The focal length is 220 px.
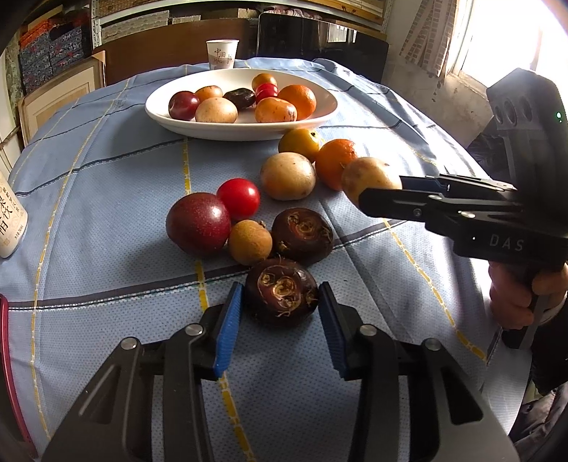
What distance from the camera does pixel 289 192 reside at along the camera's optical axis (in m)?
0.165

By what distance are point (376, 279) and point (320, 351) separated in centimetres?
6.6

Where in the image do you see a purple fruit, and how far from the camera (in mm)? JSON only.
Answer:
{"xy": [198, 223], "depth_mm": 117}

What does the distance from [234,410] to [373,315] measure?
0.332ft

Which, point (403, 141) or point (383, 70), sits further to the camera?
point (383, 70)

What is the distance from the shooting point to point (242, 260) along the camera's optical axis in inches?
5.14

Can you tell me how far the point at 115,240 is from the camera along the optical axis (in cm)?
13.4

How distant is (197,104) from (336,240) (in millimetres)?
213

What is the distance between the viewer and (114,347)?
9.1 cm

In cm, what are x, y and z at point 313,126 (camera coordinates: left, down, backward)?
(-3.1, -10.7, -20.9)

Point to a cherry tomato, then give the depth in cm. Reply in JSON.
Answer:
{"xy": [238, 198], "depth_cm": 14.5}

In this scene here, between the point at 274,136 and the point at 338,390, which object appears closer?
the point at 338,390

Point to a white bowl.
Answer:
(157,111)

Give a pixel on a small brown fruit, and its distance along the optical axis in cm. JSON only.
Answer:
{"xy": [249, 241], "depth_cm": 12.8}

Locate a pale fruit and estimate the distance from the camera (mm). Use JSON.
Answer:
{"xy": [287, 176], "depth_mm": 160}

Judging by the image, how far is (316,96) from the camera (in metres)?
0.295

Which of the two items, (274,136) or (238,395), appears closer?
(238,395)

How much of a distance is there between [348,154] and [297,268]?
4.21 inches

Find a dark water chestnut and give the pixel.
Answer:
(282,292)

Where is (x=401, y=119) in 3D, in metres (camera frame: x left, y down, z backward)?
(-0.212, -0.200, -0.323)

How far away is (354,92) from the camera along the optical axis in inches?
15.68

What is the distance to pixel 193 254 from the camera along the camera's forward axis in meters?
0.123

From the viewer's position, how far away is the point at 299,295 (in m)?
0.110
